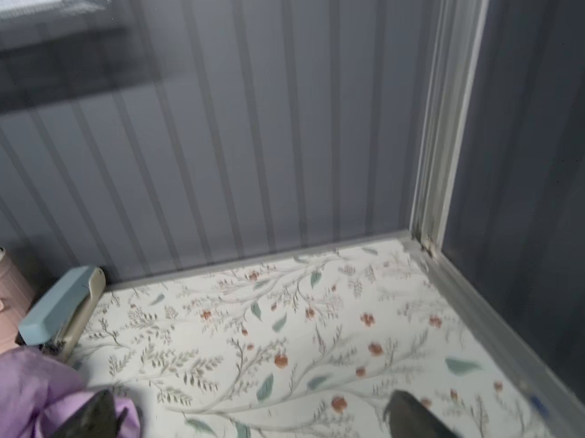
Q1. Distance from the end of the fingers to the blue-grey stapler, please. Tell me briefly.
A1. The straight-line distance between the gripper tips and the blue-grey stapler is 39.5 centimeters.

